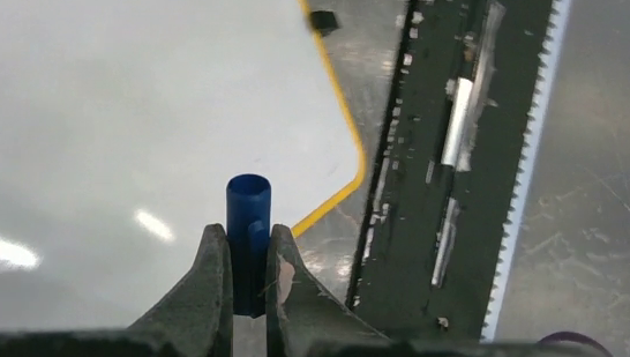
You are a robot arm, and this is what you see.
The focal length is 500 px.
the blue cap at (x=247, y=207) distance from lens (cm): 11.7
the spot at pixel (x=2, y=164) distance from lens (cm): 17.1
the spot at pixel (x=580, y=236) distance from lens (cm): 44.7
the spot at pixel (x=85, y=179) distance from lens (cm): 19.5
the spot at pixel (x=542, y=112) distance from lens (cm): 42.8
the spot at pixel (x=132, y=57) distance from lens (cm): 21.8
